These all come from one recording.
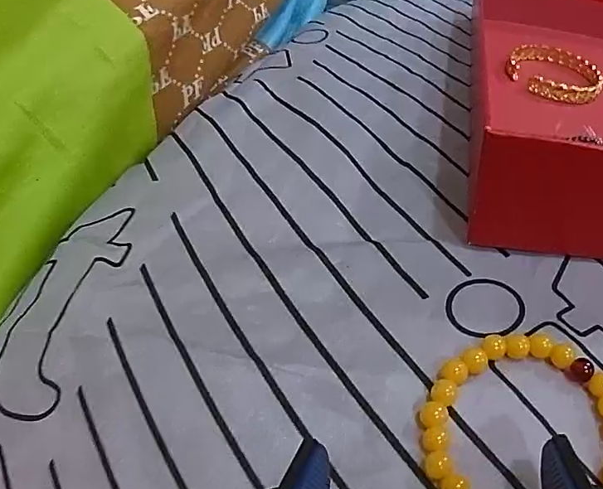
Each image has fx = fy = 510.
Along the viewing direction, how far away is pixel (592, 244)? 15.8 centimetres
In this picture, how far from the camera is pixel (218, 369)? 15.1 centimetres
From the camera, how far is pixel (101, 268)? 18.6 centimetres
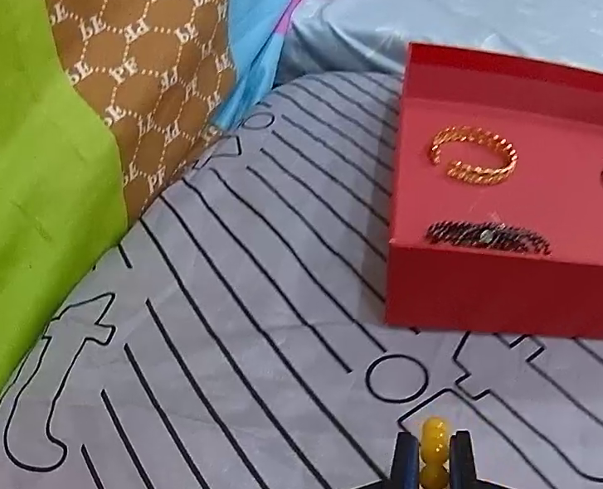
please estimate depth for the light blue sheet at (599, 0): 60.7 centimetres
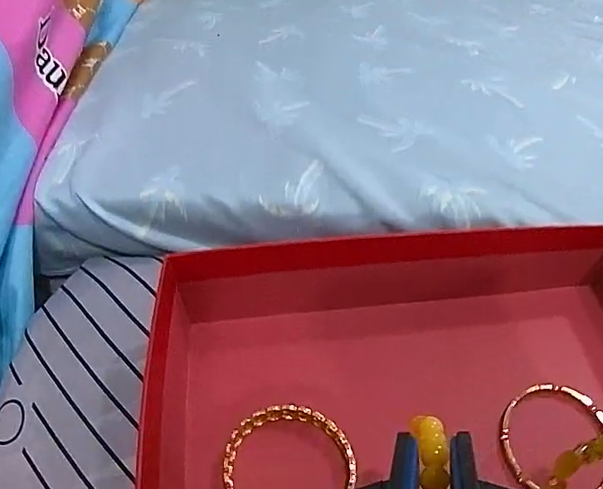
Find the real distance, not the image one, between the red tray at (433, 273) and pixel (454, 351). 4.1 centimetres
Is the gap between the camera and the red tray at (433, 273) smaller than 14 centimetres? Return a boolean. False
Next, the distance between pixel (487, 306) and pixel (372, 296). 6.2 centimetres
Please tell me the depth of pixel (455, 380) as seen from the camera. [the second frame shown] 19.8 centimetres
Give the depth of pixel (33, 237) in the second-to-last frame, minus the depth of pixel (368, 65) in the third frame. -16.6 centimetres
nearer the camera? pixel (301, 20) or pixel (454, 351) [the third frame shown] Pixel (454, 351)
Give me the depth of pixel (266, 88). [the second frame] 43.9 centimetres
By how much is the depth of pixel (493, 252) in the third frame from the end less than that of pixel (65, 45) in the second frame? 8.6 centimetres
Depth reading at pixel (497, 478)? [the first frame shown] 11.6 centimetres
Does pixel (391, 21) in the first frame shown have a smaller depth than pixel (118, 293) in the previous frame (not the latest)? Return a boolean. False
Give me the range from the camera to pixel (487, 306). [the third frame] 25.7 centimetres
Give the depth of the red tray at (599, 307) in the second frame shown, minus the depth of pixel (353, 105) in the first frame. -5.6 centimetres
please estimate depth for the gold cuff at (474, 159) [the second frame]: 32.0 centimetres
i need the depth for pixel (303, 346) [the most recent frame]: 24.8 centimetres
